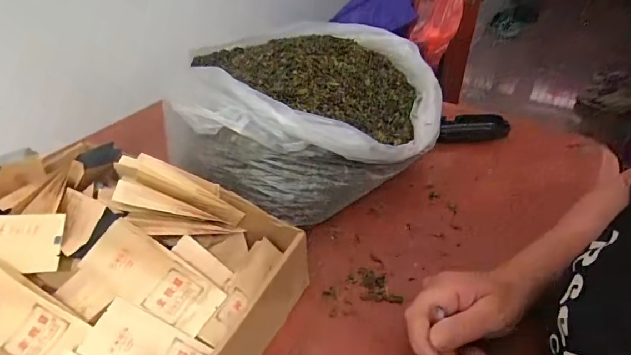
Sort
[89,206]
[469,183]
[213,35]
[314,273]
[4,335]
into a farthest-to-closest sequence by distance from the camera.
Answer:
[213,35]
[469,183]
[314,273]
[89,206]
[4,335]

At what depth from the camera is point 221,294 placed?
344 mm

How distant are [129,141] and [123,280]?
419mm

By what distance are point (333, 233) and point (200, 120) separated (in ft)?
0.65

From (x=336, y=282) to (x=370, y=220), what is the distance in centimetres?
9.7

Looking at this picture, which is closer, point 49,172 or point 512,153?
point 49,172

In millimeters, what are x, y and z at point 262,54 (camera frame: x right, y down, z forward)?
(-69, -159, 523)

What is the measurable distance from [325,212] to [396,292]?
0.12 meters

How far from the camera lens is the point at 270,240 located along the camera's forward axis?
0.40 meters

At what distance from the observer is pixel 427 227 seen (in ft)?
1.57

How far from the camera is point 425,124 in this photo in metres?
0.52

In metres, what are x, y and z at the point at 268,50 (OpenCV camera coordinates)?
(-0.062, -0.167, 0.531)

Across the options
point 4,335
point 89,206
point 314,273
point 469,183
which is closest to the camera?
point 4,335

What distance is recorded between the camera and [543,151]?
1.941 feet

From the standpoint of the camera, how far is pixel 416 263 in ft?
1.44

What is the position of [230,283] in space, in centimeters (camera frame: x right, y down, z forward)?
(-8.1, 10.0, 38.3)

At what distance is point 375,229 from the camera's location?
47.7 cm

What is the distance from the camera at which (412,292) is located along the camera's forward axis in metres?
0.41

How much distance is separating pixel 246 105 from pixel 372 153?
0.15 meters

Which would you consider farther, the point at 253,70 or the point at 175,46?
the point at 175,46

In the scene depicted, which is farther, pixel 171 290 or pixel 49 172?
pixel 49 172

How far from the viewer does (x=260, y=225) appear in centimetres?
40.2

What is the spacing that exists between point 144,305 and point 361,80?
0.38m
